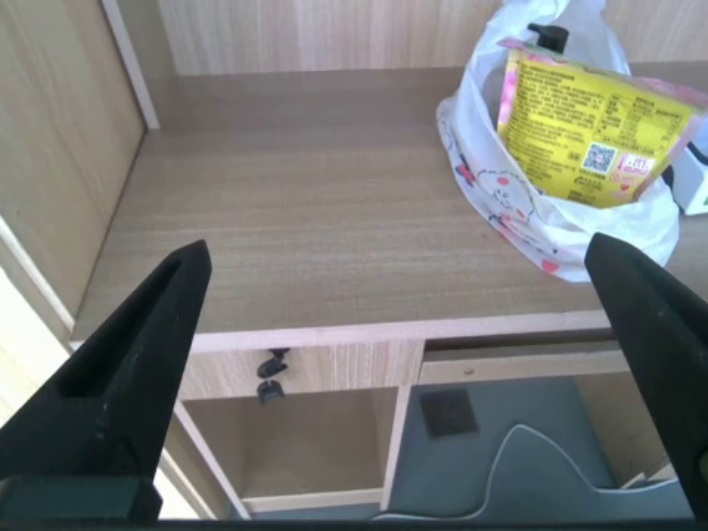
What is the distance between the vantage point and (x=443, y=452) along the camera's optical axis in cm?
99.5

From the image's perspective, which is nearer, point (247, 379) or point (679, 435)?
point (679, 435)

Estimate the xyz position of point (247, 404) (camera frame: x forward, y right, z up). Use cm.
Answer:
(86.2, -18.8, -24.9)

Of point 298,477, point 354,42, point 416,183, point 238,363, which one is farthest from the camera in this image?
point 298,477

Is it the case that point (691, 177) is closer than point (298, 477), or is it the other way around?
point (691, 177)

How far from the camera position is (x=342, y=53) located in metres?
0.67

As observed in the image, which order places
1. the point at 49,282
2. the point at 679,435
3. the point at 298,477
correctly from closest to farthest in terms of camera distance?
the point at 679,435
the point at 49,282
the point at 298,477

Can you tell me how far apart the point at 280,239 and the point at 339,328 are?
0.384ft

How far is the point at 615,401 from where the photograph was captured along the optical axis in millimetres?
963

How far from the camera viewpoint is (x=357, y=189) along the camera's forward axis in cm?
52.1

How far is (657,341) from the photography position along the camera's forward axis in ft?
0.33

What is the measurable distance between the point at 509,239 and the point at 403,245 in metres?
0.10

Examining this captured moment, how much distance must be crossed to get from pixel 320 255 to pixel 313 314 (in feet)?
0.22

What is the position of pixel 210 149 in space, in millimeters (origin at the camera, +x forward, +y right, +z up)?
(561, -164, 134)

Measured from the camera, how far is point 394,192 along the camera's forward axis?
518 mm

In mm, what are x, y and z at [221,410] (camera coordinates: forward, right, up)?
(697, -189, -210)

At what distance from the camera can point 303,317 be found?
1.348 ft

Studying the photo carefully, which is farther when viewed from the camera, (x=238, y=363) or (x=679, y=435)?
(x=238, y=363)

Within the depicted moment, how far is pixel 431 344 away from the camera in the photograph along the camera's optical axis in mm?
491

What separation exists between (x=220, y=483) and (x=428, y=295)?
1.854 ft

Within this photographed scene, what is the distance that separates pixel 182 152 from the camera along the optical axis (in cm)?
55.8

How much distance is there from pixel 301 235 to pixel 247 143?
0.544 feet

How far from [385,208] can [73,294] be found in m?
0.30
